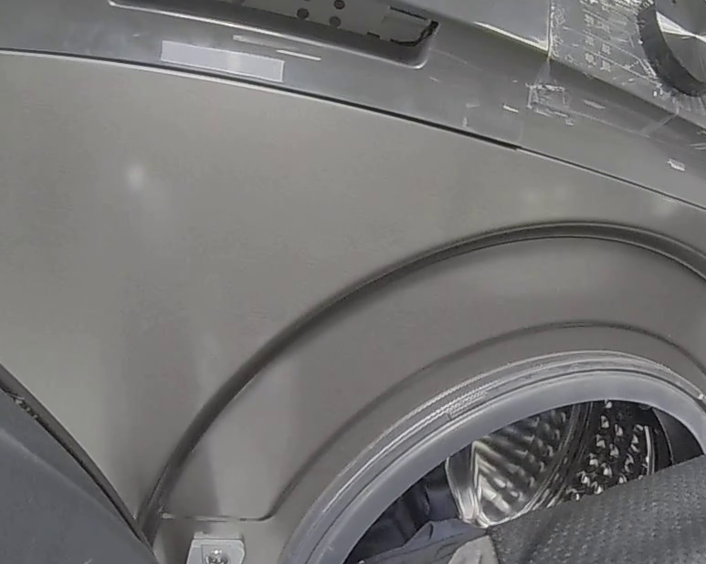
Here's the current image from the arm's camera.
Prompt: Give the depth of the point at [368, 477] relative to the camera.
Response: 195 millimeters

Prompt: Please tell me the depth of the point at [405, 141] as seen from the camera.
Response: 174 millimeters

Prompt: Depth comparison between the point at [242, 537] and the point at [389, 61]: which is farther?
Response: the point at [242, 537]

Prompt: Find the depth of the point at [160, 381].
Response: 175 millimeters

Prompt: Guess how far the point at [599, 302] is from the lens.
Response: 208 millimeters

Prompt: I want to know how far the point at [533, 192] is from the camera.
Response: 184 millimeters

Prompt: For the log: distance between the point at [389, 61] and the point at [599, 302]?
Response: 147 millimeters

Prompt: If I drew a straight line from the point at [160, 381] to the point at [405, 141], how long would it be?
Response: 126 millimeters

